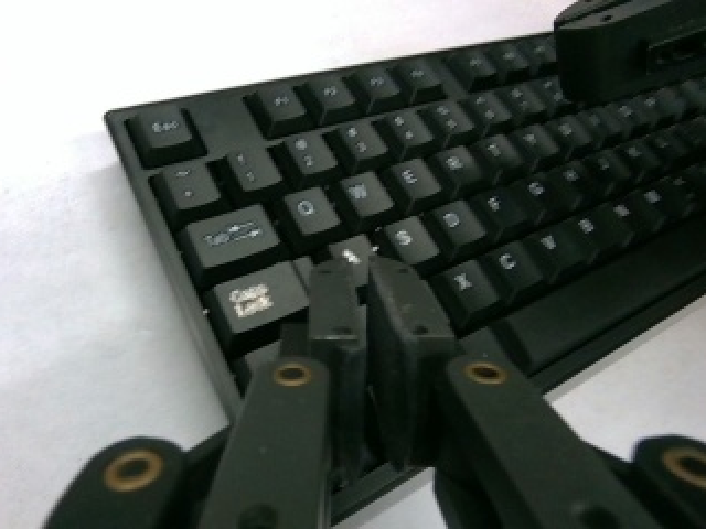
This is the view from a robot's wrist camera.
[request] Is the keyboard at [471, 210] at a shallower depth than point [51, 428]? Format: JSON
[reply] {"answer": false}
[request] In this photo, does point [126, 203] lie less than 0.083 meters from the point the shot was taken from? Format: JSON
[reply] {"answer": false}
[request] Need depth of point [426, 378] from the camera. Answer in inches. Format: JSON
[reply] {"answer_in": 3.0}
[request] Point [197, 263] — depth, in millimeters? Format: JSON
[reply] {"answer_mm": 120}
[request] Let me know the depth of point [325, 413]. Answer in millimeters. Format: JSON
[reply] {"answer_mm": 61}
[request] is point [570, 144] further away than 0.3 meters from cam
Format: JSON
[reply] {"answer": false}
